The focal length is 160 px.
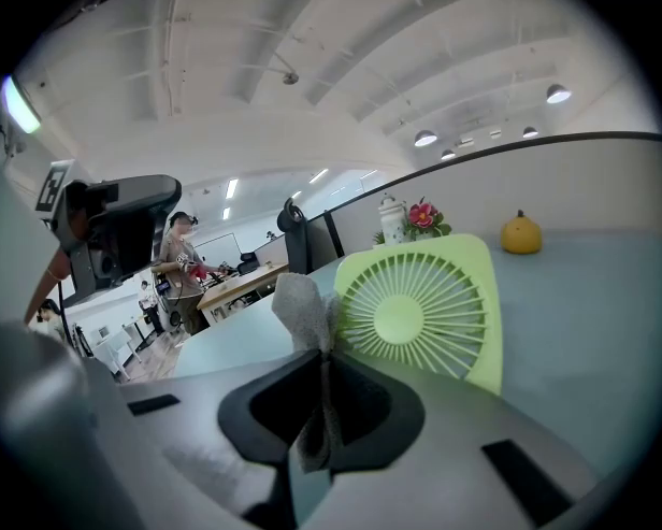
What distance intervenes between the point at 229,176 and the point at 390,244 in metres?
2.625

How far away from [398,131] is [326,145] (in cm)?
287.0

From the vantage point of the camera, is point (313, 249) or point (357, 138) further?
point (357, 138)

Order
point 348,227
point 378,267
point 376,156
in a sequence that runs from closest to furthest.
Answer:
point 378,267
point 348,227
point 376,156

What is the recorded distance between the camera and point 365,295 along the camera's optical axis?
14.0cm

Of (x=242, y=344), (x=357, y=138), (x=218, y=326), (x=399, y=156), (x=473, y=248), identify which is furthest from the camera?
(x=399, y=156)

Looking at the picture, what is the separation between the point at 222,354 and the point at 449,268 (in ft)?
1.309

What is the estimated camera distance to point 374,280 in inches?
5.36

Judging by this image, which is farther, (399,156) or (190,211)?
(399,156)

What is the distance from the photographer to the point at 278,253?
155.1 centimetres

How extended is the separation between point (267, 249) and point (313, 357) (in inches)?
73.01

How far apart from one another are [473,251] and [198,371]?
44.0 centimetres

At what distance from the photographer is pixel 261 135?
2229mm

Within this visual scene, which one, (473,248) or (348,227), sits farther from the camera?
(348,227)

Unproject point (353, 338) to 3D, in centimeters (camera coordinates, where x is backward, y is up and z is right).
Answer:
(-13.2, -6.3, 1.9)

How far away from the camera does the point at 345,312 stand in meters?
0.139

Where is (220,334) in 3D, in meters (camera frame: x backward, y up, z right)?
(-0.368, -0.188, -0.298)

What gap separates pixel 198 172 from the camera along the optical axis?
172.8cm

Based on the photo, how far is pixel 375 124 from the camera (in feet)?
12.003

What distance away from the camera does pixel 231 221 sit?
516.0 cm

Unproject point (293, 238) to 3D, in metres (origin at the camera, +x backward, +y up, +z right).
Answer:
(-1.075, 0.183, -0.251)

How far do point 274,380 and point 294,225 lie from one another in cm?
93.0

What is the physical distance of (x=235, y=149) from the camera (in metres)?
2.021
